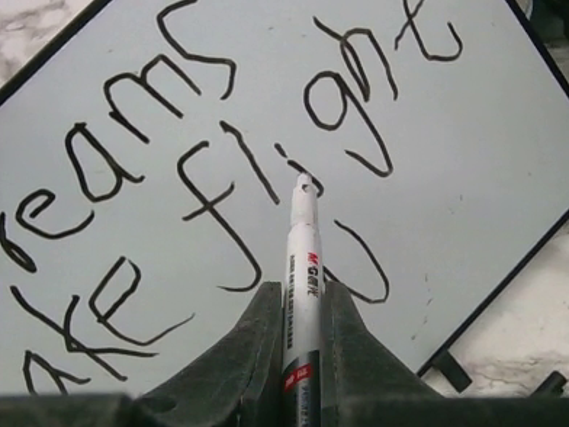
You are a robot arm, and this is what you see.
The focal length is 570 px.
Input: For this image, determine the depth of the spot at pixel (21, 134). (Unit: centimetres)
Output: 29.2
Input: Compared with the spot at pixel (128, 173), is the spot at pixel (527, 221) closer to the camera? Answer yes or no.
Output: no
Input: If I drew a straight line from the spot at pixel (21, 134) to the spot at pixel (562, 118), how long would it be? (Unit: centimetres)
Output: 32.4
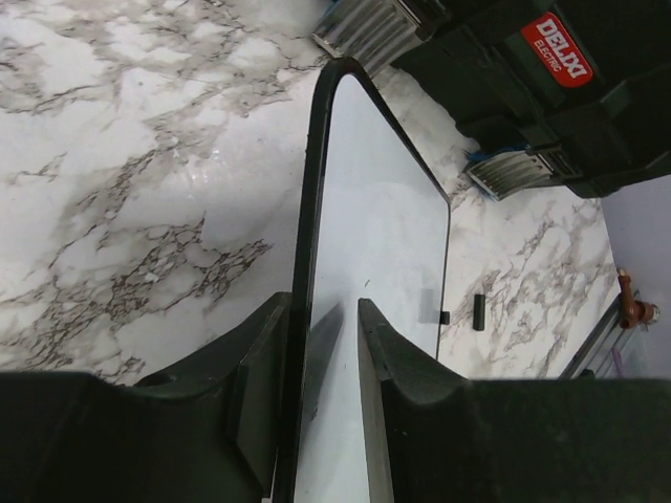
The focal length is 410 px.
Input: For this image, determine the depth of the spot at pixel (518, 176). (Unit: centimetres)
Output: 44.2
Input: Compared with the spot at pixel (320, 201), is the spot at pixel (80, 202) closer to the camera? Answer yes or no.
Output: no
Input: If I drew a straight line from the spot at pixel (568, 180) to the spot at pixel (80, 202), how long would it be? (Unit: centimetres)
Output: 43.7
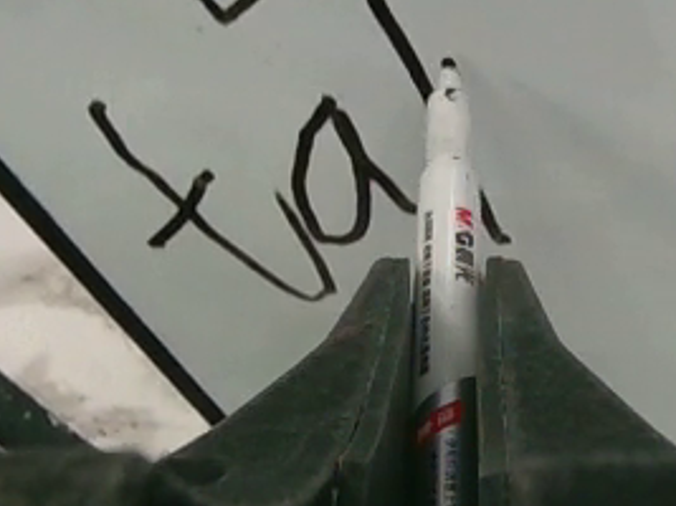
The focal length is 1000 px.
Input: For this image, determine the depth of the spot at pixel (24, 469). (Unit: centimetres)
Output: 4.0
Input: Compared with the spot at pixel (383, 239), is the spot at pixel (520, 406) closer to the camera? Answer yes or no.
Output: yes
Input: If I drew a straight line from the spot at pixel (383, 239) to the spot at pixel (267, 299), how long would it be? (Unit: centimetres)
Output: 3.5
